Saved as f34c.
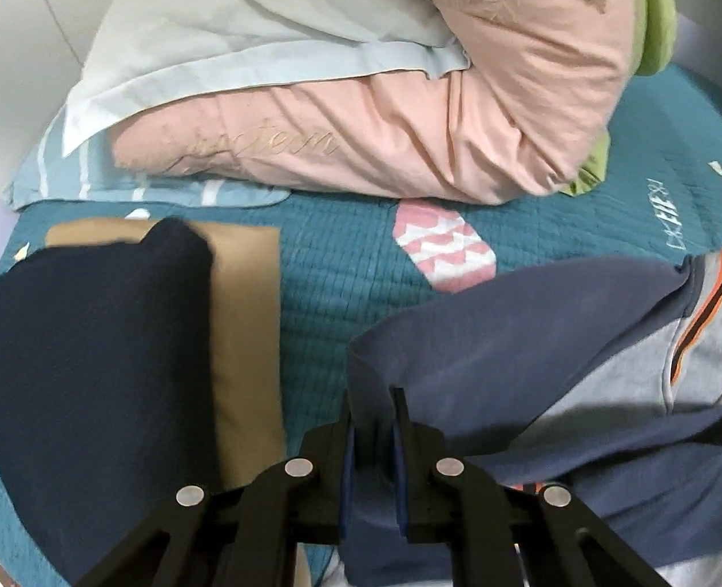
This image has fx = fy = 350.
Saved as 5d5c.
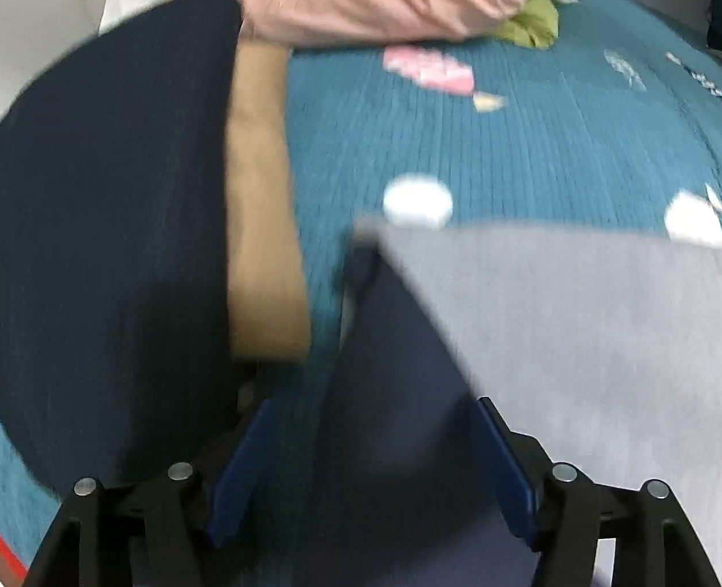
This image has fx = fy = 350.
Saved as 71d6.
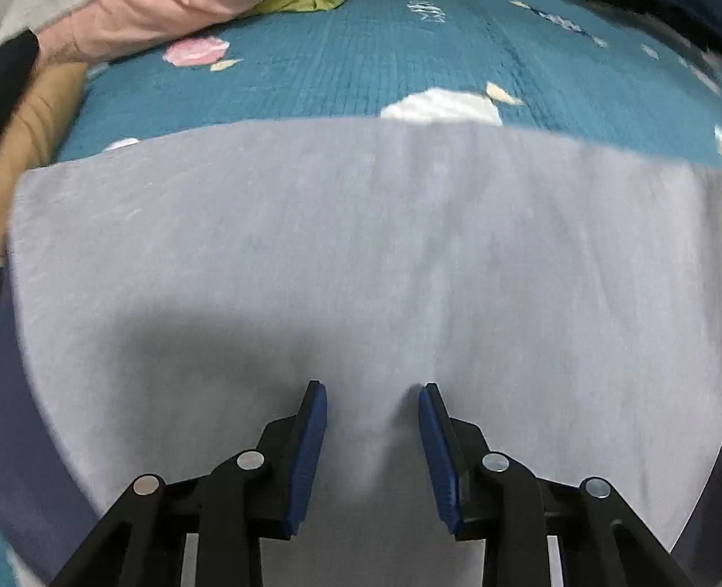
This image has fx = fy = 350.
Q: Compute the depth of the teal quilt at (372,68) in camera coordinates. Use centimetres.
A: roughly 23.5 cm
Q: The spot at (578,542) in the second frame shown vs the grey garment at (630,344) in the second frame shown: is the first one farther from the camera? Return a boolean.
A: false
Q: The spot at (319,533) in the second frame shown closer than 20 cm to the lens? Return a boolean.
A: true
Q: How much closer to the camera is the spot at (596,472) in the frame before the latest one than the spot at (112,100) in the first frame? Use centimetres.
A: 8.6 cm
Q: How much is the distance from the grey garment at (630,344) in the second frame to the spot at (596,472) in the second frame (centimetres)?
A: roughly 6.8 cm
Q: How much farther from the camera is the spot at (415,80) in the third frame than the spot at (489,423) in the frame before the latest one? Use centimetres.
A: 13.3 cm
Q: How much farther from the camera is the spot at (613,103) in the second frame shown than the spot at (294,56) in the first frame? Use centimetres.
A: 3.9 cm
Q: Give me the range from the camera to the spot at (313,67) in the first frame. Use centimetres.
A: roughly 20.7 cm
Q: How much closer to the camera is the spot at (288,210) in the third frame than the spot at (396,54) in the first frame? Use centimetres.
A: 5.8 cm
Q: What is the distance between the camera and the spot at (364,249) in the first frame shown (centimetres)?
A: roughly 27.7 cm
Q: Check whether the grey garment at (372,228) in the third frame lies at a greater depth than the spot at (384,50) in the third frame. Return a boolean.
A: false
